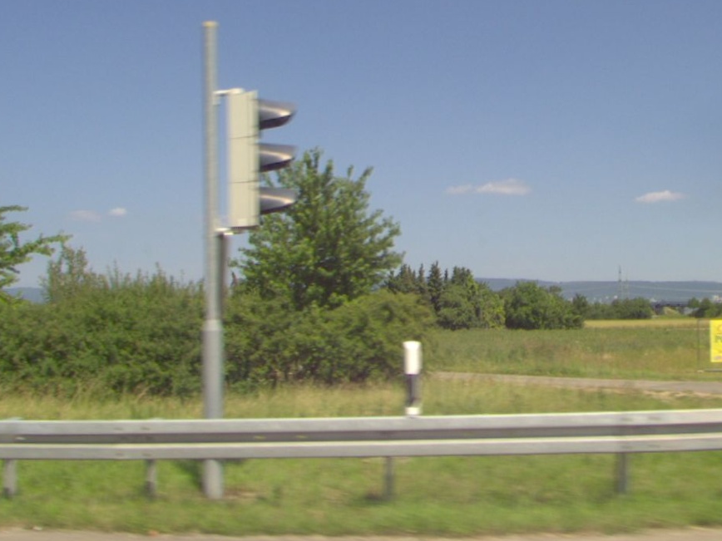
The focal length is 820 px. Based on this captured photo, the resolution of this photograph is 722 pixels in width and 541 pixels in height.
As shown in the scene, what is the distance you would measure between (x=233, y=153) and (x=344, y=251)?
14683 millimetres

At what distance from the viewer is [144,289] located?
21268 mm

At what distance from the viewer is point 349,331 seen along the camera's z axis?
19.9 m

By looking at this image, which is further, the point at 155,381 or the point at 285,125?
the point at 155,381

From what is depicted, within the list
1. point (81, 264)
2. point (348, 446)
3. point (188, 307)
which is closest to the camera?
point (348, 446)

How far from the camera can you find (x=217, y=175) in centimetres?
723

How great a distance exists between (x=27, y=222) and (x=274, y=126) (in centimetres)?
1702

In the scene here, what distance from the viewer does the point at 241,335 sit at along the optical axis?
19.7m

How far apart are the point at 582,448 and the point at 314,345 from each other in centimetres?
1393

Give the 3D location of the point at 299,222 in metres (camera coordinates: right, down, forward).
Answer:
(-1.68, -1.27, 22.89)

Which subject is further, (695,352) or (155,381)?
(695,352)

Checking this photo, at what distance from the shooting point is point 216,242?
7219 mm

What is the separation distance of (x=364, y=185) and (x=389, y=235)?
167 cm

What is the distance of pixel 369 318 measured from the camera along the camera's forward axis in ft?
64.6

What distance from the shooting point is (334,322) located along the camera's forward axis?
20.7 metres

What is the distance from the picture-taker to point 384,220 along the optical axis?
75.5 feet

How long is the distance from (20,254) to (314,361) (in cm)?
933

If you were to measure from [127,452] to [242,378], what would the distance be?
13799 mm

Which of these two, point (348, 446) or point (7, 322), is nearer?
point (348, 446)

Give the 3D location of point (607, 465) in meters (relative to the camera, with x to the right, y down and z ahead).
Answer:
(2.58, 1.95, 8.28)

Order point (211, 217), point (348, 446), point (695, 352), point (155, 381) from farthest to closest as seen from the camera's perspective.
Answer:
point (695, 352)
point (155, 381)
point (211, 217)
point (348, 446)

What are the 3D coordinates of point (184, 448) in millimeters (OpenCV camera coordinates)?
(-1376, 1347, 6450)

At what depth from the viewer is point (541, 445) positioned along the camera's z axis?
617cm
